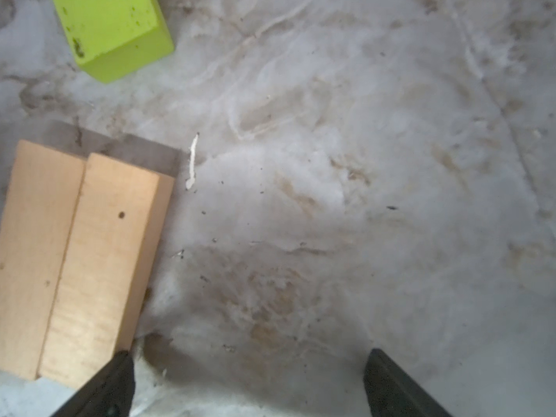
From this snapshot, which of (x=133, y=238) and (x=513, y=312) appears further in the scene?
(x=513, y=312)

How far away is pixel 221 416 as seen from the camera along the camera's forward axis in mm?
100

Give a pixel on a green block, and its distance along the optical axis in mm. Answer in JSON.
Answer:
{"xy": [112, 22], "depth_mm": 78}

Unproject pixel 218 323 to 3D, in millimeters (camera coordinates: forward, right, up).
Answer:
(98, -23, -41)

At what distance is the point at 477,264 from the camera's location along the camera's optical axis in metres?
0.101

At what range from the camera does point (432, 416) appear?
68 millimetres

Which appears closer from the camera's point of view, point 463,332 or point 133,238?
point 133,238

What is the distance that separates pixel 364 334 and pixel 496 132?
0.080 meters

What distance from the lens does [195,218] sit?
0.315ft

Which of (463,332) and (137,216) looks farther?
(463,332)

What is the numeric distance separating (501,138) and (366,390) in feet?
0.311

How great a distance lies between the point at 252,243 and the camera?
0.097 meters

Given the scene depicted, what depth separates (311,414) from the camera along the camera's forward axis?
10.1cm

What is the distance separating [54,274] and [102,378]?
3.6 cm

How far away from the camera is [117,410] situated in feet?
0.251

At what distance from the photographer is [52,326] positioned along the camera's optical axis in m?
0.081

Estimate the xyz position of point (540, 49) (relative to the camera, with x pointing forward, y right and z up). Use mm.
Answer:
(99, 86, 49)

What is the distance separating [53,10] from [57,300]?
0.326 ft
